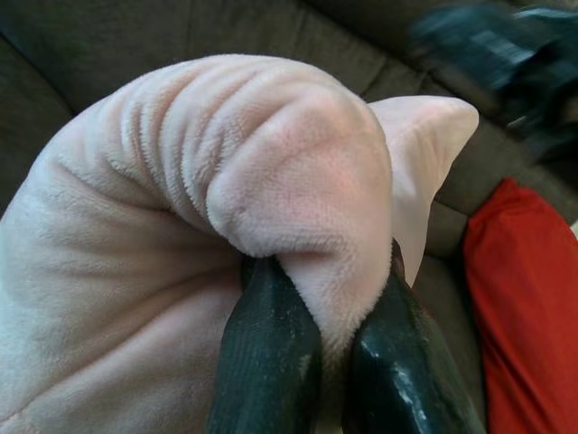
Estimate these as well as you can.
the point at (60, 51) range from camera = 0.428 m
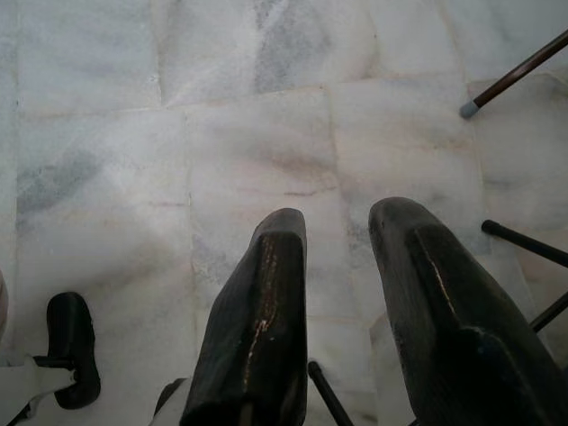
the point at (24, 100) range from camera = 0.700 m
